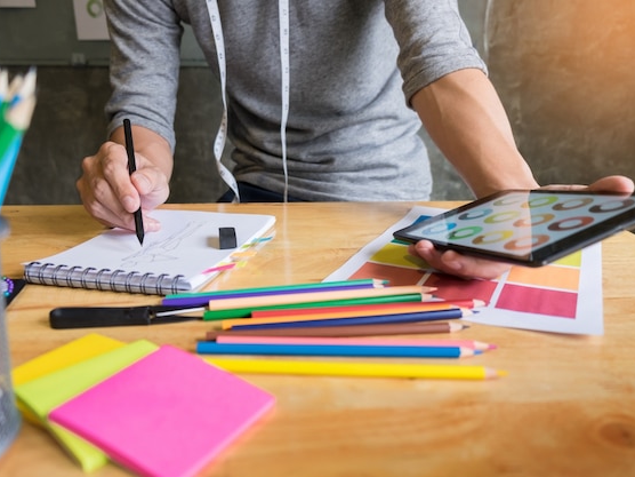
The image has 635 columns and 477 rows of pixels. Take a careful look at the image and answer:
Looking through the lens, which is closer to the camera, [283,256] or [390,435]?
[390,435]

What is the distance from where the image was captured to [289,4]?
97 cm

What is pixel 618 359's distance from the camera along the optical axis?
1.31ft

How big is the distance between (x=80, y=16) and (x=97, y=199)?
0.95m

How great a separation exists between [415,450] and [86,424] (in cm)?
17

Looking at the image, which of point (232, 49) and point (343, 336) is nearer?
point (343, 336)

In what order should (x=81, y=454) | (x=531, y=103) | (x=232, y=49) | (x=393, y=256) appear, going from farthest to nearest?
(x=531, y=103)
(x=232, y=49)
(x=393, y=256)
(x=81, y=454)

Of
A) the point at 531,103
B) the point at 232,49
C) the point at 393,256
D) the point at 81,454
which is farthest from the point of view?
the point at 531,103

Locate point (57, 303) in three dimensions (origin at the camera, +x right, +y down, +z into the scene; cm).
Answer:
(-23, 6, 50)

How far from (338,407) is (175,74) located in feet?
2.73

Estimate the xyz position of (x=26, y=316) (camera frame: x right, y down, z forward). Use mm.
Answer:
(-239, 64, 474)

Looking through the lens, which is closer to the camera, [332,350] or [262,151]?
[332,350]

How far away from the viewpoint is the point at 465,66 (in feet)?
2.44

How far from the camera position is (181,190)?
1.57 m

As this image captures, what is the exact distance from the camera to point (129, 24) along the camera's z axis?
995mm

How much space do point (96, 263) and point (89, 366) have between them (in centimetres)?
22

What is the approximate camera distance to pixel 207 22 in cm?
100

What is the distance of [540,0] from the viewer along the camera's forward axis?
1371mm

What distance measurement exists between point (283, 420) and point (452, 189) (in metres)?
1.33

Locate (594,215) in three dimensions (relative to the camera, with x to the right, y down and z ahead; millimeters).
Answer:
(236, -19, 487)

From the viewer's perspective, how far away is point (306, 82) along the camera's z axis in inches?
39.8

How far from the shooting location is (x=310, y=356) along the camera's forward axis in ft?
1.30

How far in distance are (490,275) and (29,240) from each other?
52 centimetres
